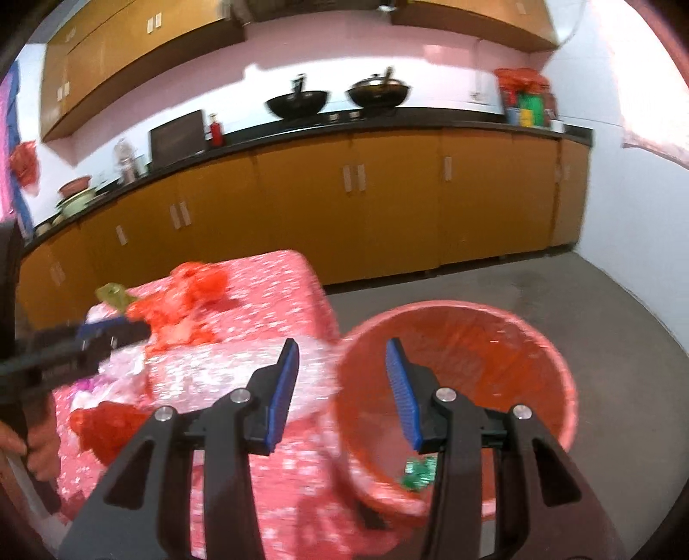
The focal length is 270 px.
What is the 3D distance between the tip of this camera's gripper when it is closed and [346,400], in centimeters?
16.7

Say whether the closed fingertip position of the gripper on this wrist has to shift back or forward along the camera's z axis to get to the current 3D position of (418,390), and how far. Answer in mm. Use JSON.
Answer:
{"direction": "back", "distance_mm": 45}

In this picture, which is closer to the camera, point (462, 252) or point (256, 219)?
point (256, 219)

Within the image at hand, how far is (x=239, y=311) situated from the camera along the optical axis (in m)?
0.384

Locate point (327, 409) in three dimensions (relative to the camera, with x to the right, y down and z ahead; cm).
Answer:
(-1.4, 11.7, 22.4)

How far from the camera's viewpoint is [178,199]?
942mm

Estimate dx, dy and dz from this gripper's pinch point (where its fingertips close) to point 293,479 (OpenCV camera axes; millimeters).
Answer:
(-41, 124, 40)

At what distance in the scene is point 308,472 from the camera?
17.5 centimetres

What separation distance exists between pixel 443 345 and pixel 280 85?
1.567 metres

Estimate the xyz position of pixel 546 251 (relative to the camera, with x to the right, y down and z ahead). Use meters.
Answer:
(1.320, -0.199, 1.345)

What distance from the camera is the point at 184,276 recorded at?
0.382 m

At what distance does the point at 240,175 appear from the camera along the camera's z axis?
0.940m

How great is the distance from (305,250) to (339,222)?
0.192 metres

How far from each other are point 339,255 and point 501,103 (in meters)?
1.591

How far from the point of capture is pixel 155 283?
512 mm

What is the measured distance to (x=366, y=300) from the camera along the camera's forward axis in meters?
1.216

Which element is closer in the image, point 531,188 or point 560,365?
point 560,365

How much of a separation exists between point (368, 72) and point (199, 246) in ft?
4.392

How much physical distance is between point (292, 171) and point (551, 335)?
1.245 m

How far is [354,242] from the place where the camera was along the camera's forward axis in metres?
1.142

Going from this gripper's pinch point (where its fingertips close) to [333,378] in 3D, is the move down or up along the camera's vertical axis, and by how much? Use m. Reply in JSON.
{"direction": "down", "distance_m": 0.061}

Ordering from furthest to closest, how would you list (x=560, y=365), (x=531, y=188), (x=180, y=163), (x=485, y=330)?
(x=531, y=188)
(x=180, y=163)
(x=485, y=330)
(x=560, y=365)

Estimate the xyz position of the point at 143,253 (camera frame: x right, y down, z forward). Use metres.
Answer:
(-0.991, -0.139, 1.037)

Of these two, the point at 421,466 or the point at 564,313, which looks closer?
the point at 421,466

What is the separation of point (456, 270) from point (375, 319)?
1.136m

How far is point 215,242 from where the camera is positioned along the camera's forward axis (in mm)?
1064

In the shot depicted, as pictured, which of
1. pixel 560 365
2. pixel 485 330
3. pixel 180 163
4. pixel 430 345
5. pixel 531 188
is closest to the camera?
pixel 560 365
